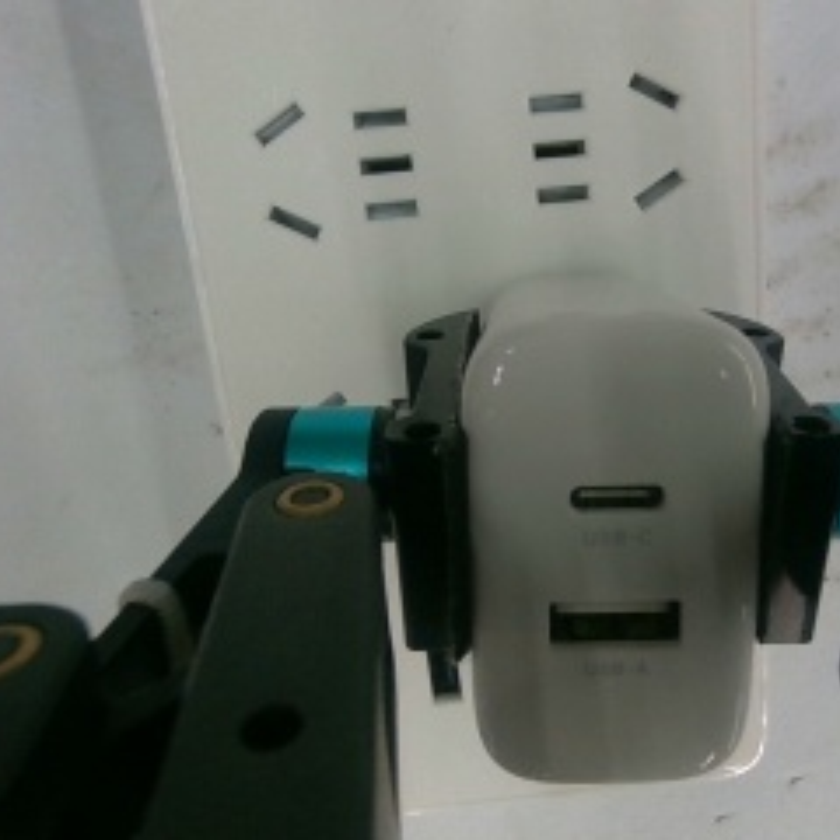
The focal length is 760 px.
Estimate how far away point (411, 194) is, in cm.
11.1
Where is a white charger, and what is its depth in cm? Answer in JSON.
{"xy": [614, 383], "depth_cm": 8.0}
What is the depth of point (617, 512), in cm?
8.2
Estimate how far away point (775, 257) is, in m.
0.14
